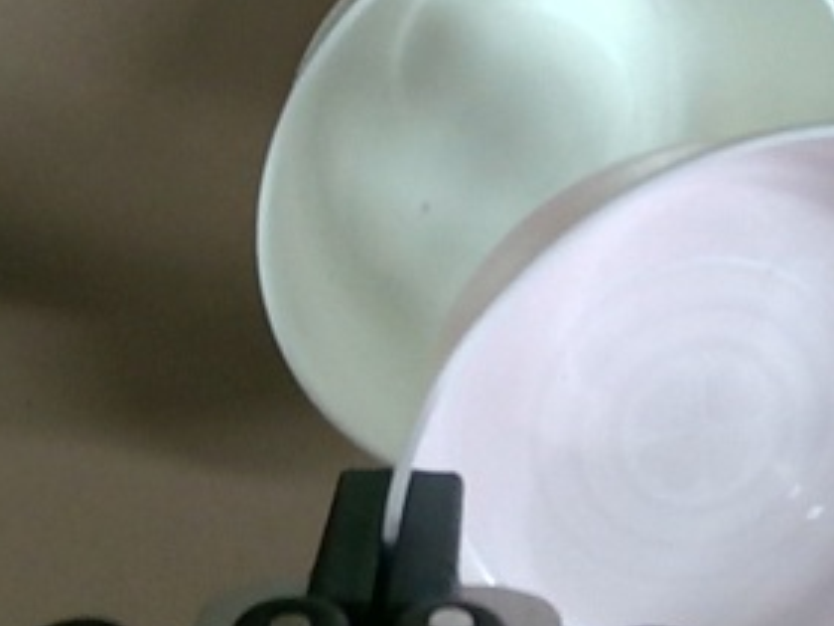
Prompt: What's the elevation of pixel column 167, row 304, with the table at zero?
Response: 0.0 inches

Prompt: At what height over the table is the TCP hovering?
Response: 3.6 inches

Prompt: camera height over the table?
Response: 8.7 inches

